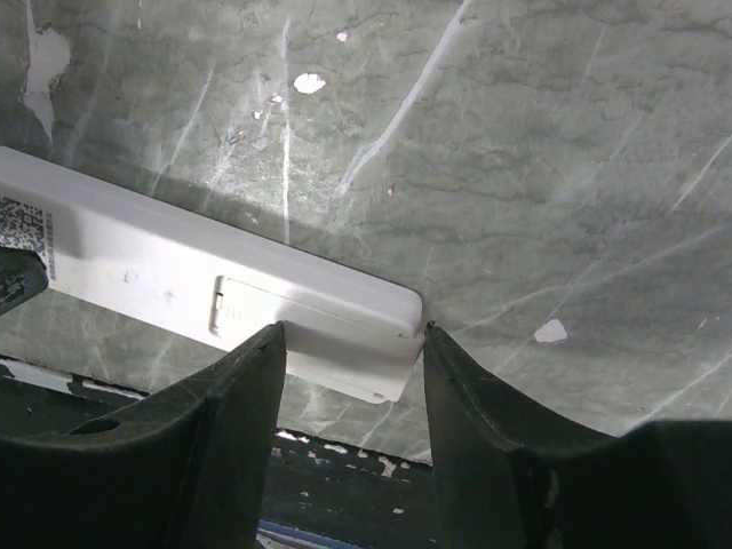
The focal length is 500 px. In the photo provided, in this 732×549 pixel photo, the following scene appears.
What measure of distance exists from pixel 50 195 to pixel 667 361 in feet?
0.64

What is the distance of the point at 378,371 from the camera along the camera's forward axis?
154 millimetres

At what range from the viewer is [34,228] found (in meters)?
0.15

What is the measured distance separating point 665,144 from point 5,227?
19.2 centimetres

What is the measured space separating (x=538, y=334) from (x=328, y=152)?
0.09 m

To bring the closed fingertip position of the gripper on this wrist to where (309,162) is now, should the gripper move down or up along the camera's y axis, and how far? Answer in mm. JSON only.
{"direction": "up", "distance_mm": 51}

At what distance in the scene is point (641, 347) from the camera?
0.16 m

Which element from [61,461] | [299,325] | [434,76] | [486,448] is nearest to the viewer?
[61,461]

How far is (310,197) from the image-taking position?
15.3 centimetres

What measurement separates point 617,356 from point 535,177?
0.219ft

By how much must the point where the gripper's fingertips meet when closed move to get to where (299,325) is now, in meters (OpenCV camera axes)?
(-0.016, -0.003, 0.001)

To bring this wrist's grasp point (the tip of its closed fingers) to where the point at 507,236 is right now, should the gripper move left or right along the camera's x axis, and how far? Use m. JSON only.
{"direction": "right", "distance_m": 0.046}

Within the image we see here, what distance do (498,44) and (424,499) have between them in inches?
6.79

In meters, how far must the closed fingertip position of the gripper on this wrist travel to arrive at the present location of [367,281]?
0.02

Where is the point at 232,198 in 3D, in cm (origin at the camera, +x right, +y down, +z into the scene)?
(-4.2, -2.4, 15.8)

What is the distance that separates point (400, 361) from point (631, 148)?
0.09m

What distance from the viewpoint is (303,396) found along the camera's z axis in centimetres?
19.2

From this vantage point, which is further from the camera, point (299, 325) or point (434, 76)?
point (299, 325)

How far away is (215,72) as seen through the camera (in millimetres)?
140

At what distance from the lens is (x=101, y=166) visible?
0.16 m

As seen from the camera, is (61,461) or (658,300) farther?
(658,300)

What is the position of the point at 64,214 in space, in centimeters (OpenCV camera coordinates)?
(-8.9, -1.8, 14.6)

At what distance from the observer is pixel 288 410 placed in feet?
0.65

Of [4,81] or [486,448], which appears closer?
[486,448]

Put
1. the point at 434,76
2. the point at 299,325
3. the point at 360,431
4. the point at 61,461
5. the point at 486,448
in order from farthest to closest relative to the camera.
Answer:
the point at 360,431, the point at 299,325, the point at 434,76, the point at 486,448, the point at 61,461

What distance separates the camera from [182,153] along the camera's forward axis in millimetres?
154

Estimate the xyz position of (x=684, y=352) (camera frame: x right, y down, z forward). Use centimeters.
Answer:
(10.0, 2.5, 15.4)
